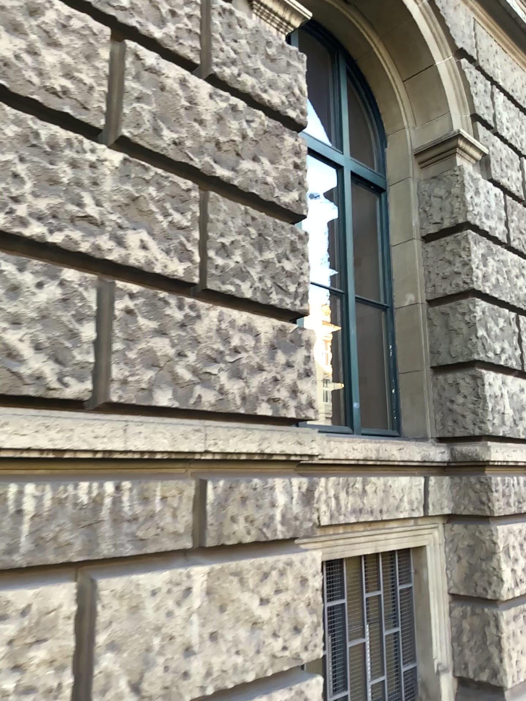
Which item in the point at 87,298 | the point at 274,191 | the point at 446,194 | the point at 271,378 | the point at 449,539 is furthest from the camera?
the point at 446,194

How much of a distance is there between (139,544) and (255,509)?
0.55 m

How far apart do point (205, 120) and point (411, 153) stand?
2463 millimetres

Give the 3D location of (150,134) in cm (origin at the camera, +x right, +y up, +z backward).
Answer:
(-45, 84, -233)

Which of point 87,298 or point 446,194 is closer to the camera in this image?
point 87,298

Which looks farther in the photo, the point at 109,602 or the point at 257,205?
the point at 257,205

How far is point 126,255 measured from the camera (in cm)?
216

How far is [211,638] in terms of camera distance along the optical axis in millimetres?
2123

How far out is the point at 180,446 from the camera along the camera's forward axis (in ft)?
7.11

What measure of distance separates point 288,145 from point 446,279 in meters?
1.90

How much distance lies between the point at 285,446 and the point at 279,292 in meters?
0.70

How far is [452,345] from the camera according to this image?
414 centimetres

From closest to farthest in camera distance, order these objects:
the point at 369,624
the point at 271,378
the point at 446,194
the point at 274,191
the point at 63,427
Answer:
the point at 63,427 < the point at 271,378 < the point at 274,191 < the point at 369,624 < the point at 446,194

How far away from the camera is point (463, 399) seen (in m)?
4.01

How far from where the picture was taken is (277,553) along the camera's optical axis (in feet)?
8.16

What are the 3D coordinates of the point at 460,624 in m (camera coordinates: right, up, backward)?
(1.28, -1.82, -3.76)

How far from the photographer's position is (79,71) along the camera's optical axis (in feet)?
7.05

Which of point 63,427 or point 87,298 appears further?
point 87,298

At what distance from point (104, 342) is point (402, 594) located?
9.22 feet

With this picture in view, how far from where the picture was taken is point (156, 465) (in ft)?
7.18

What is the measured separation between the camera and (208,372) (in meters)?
2.34

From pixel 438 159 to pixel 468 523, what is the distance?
8.75 feet

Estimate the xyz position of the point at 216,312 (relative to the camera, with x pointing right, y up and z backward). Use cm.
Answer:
(-19, 13, -244)
